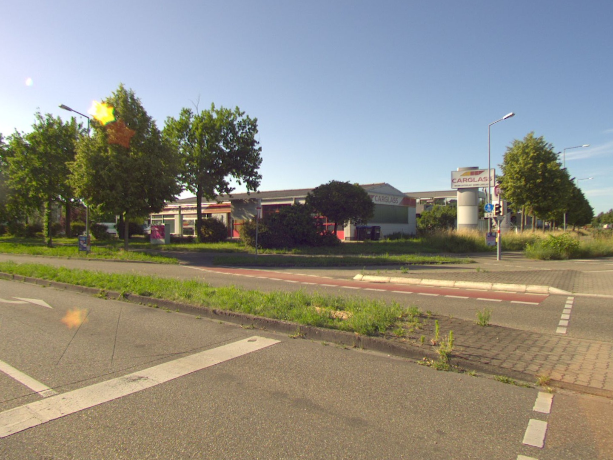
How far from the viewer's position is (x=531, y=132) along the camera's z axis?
32.9 meters

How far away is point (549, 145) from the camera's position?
106 ft

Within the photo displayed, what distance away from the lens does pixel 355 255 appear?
85.1ft

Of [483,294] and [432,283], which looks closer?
[483,294]

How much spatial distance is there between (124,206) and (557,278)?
793 inches

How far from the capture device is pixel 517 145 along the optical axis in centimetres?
3268

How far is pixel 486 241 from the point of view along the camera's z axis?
30535mm

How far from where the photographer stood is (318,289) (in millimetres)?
11617

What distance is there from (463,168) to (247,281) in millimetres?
27238

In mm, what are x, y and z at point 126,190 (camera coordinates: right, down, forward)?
(-9939, -2151, 22891)

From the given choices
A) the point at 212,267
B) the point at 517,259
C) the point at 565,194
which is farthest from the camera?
the point at 565,194

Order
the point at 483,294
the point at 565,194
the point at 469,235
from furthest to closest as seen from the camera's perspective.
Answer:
the point at 565,194
the point at 469,235
the point at 483,294

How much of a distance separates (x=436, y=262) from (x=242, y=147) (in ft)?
56.1

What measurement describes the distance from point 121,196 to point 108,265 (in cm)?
392

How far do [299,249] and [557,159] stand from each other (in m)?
20.5

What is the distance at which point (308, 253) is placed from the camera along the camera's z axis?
26360 mm

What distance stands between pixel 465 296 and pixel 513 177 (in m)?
25.1

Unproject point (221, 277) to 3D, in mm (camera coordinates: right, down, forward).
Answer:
(-3066, 1654, 15111)

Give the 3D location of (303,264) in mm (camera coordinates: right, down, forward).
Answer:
(-188, 1655, 20850)

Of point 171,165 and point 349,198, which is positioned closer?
point 171,165

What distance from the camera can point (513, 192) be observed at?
3182 cm

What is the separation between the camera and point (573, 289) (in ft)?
37.6

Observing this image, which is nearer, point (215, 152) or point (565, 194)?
point (215, 152)
